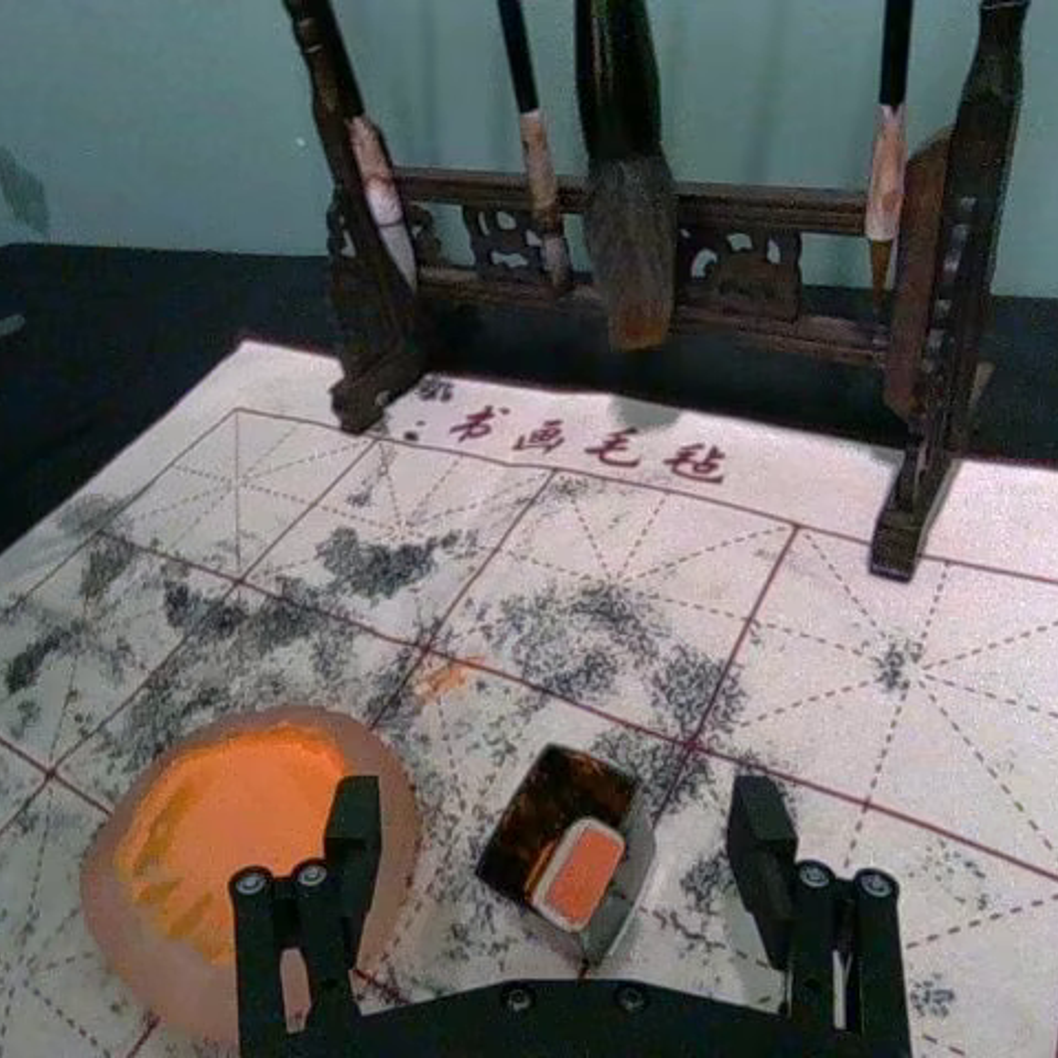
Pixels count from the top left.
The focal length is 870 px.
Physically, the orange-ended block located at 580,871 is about 20 mm in length.
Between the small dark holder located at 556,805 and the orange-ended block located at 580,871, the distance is 38 mm.
